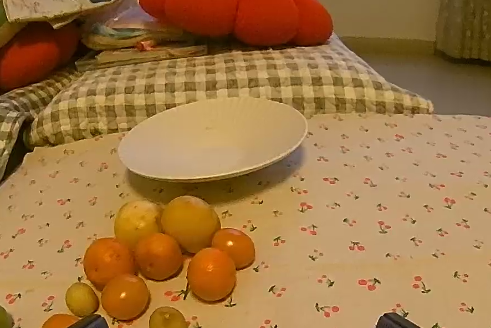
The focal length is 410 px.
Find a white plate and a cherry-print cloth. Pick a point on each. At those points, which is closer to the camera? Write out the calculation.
White plate: pixel (204, 140), depth: about 50.5 cm
Cherry-print cloth: pixel (462, 226), depth: about 35.2 cm
Depths: 35.2 < 50.5
Closer: cherry-print cloth
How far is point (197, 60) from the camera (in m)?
0.64
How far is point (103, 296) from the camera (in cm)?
29.3
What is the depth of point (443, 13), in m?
2.04
